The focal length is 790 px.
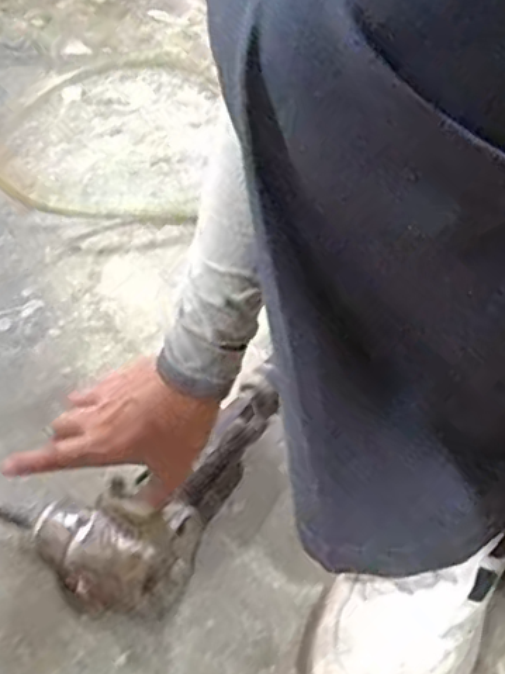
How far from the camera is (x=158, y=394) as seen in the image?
47.9 centimetres

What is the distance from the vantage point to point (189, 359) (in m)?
0.461

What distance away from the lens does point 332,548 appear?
1.443ft

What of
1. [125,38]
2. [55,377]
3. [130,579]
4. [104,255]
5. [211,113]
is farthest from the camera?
[125,38]

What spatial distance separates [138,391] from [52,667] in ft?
0.619

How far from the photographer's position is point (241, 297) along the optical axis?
446 mm

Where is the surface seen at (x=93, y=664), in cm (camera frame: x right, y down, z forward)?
(-10.0, 20.6, 52.5)

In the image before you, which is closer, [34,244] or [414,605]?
[414,605]

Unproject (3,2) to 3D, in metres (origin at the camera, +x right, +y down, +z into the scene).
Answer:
(-0.389, -0.525, 1.209)

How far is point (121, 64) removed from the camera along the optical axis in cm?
106.0

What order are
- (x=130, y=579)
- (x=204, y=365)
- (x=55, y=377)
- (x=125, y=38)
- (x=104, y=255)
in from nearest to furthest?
(x=204, y=365) → (x=130, y=579) → (x=55, y=377) → (x=104, y=255) → (x=125, y=38)

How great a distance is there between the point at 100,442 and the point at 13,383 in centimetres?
23.2

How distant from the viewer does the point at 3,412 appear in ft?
2.200

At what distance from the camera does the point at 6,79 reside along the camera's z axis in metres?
1.048

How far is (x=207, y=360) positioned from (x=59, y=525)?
0.553 ft

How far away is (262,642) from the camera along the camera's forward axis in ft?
1.724

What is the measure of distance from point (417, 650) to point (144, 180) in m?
0.584

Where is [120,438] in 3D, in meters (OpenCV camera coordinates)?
(-0.079, 0.059, 0.483)

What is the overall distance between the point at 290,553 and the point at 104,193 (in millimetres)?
468

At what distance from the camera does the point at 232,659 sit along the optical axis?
519 millimetres

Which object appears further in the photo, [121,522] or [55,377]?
[55,377]

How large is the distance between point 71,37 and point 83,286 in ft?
1.784

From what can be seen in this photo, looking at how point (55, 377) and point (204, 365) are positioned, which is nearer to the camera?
point (204, 365)
